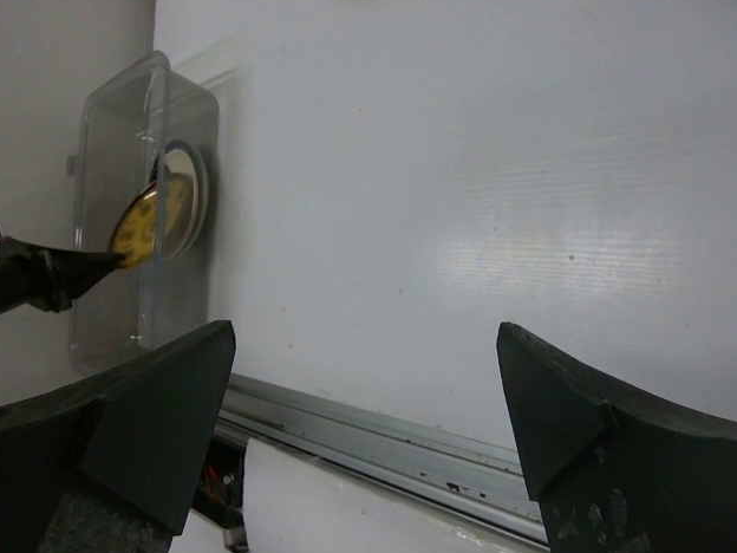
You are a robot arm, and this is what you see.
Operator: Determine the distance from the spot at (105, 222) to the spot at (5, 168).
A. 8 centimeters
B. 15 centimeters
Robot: B
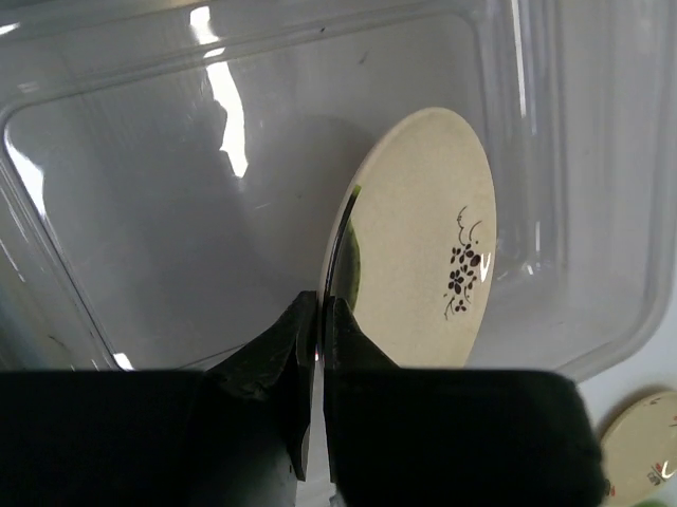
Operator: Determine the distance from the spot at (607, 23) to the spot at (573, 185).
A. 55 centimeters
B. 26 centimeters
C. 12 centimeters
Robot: C
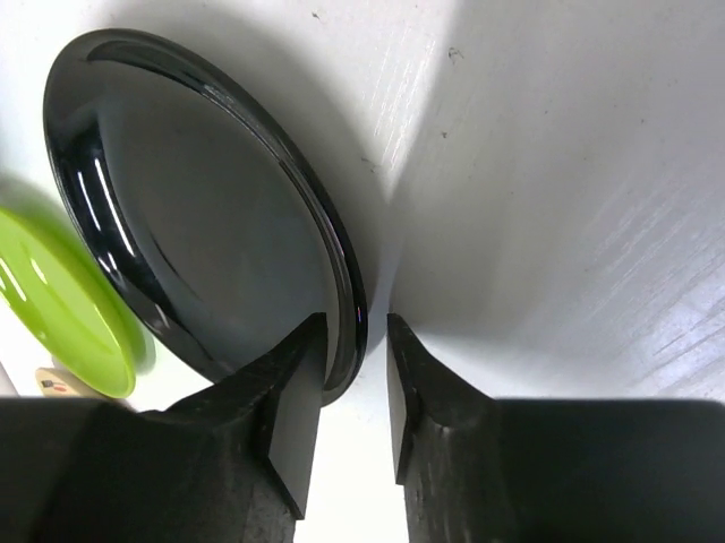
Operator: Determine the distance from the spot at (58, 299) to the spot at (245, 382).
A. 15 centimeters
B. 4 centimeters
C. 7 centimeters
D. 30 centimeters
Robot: D
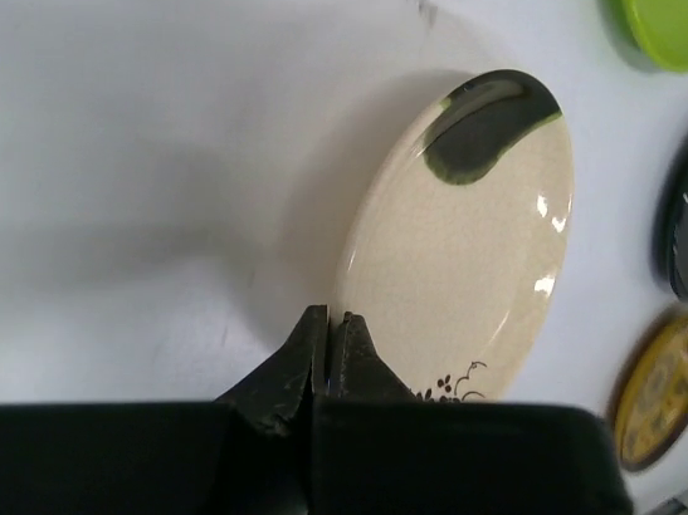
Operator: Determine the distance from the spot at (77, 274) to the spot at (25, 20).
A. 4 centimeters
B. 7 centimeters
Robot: B
